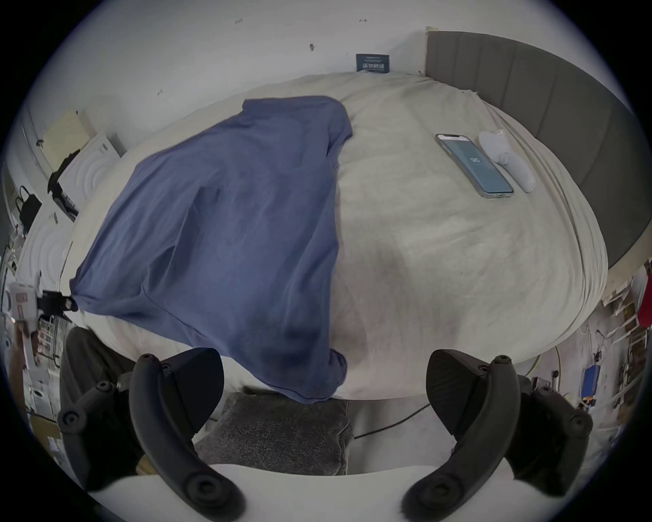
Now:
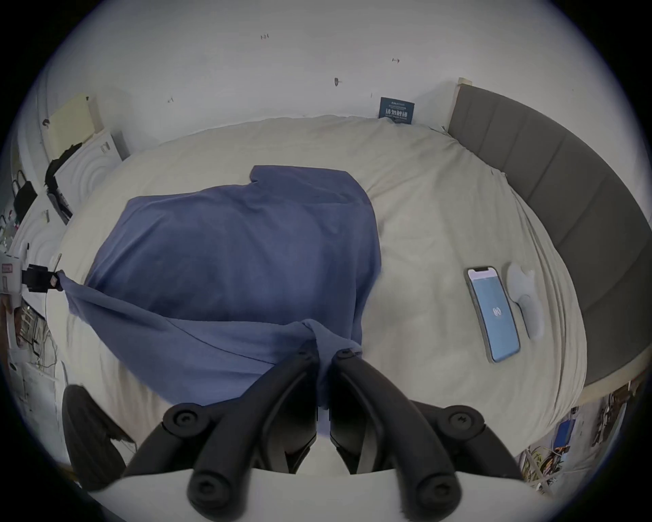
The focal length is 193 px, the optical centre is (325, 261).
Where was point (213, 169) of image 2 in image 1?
[210, 121]
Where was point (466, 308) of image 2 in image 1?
[440, 153]
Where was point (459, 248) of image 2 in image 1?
[427, 124]
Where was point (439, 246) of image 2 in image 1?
[406, 122]
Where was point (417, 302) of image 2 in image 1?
[387, 147]
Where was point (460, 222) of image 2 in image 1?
[427, 112]
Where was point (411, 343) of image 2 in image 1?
[386, 169]
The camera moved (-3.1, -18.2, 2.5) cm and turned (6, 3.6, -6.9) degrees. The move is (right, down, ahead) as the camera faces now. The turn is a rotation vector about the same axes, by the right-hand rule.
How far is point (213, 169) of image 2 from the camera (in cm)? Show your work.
Same point in image 1: (210, 121)
Lens distortion: too large to triangulate
Depth by eye ≈ 41.9 cm
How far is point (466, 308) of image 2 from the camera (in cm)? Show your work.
Same point in image 1: (440, 153)
Lens distortion: too large to triangulate
Depth by eye ≈ 22.6 cm
